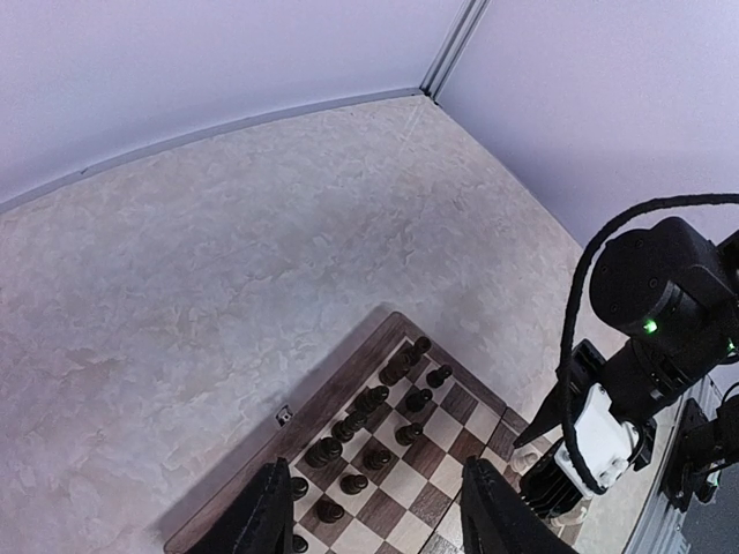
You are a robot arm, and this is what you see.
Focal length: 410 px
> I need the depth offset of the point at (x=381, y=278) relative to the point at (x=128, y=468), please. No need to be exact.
18 centimeters
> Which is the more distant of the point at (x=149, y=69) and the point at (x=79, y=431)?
the point at (x=149, y=69)
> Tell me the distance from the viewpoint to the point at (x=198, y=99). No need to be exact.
45 centimeters
